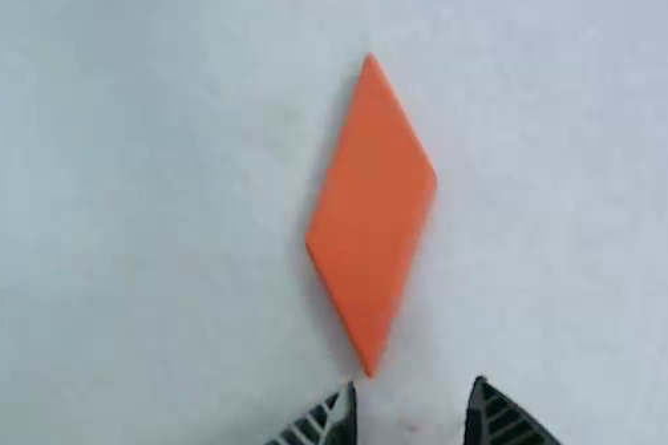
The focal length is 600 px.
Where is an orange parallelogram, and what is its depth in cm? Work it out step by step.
Position in the image: (371, 210)
Edge pixels: (317, 198), (422, 232)
Size in the image = √((422 - 317)² + (232 - 198)²) = 110 px
Actual size ≈ 2.8 cm
Depth = focal length × actual size / size in the image = 600 × 2.8 / 110 = 15.3 cm
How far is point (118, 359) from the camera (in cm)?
15.7
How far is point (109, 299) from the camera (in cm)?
15.7
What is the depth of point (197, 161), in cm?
15.7
